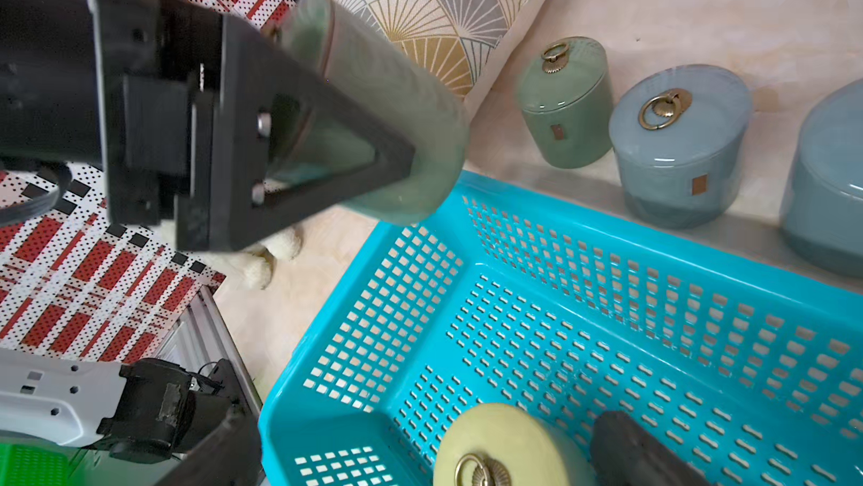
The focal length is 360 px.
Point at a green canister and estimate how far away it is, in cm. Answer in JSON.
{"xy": [563, 94], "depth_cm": 30.6}
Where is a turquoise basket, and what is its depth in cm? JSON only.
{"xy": [531, 302], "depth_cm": 32.8}
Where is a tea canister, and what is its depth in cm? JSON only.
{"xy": [681, 117], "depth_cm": 23.5}
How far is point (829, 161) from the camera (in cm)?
18.7
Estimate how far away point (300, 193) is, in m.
0.133
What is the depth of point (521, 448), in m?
0.196
